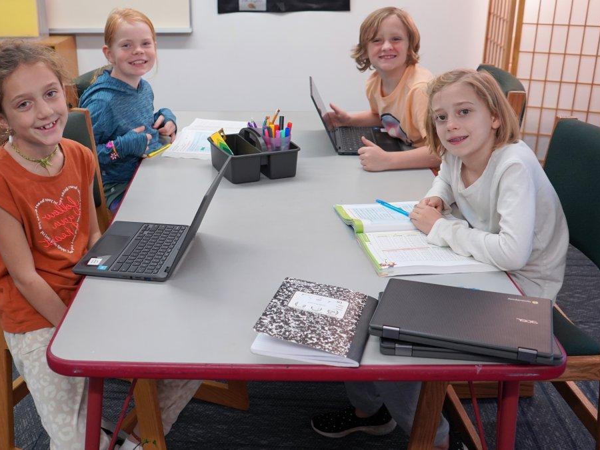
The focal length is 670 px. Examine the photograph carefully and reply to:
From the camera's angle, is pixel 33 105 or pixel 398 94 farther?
pixel 398 94

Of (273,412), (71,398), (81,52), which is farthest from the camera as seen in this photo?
(81,52)

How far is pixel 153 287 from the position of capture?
1274 millimetres

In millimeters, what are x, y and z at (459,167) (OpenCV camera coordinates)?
(391, -143, 1645)

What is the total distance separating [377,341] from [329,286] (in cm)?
18

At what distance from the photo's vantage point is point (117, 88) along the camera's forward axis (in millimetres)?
2128

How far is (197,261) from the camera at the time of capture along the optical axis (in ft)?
4.54

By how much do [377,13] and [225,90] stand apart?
1885mm

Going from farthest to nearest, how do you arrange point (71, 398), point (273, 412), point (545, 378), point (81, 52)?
point (81, 52) > point (273, 412) > point (71, 398) > point (545, 378)

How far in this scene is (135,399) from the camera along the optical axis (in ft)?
4.35

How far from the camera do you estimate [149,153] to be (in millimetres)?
2097

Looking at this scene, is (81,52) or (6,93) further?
(81,52)

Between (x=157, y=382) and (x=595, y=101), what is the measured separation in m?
2.94

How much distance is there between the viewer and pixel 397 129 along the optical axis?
2.21 metres

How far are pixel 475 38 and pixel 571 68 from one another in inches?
24.5

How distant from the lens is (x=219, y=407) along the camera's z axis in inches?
79.3

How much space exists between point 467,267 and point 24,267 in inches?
36.4

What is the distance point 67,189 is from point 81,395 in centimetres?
47

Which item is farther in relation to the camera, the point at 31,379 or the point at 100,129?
the point at 100,129

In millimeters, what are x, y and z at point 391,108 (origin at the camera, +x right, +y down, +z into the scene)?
(314, -403, 2305)

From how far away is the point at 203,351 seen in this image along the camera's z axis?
1.07 meters

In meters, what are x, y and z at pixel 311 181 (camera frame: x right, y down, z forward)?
(0.03, -0.13, 1.90)

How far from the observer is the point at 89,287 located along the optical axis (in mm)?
1276
